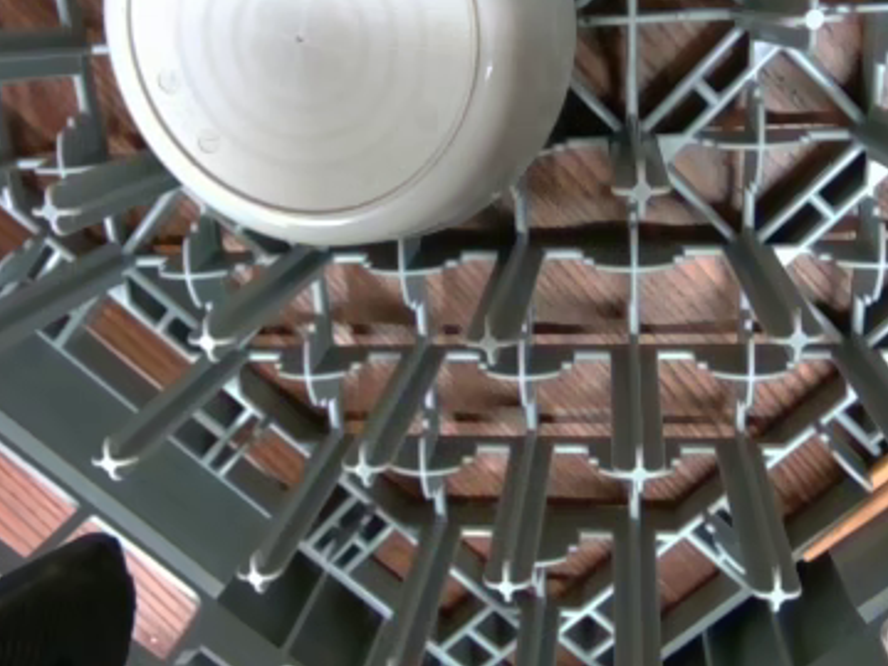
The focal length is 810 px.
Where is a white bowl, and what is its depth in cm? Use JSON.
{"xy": [345, 21], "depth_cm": 17.5}
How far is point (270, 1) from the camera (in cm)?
17.6
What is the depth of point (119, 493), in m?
0.280
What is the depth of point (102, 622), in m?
0.089
